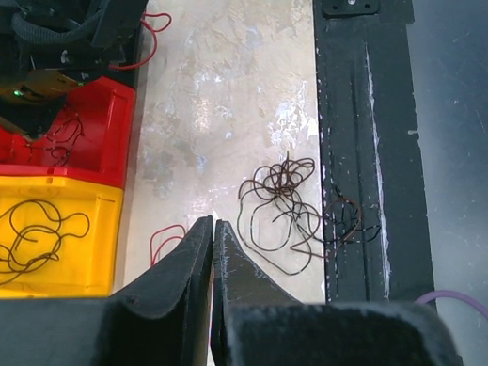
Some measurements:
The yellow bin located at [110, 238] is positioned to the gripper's left.
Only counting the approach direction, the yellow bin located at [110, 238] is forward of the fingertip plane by 5 inches.
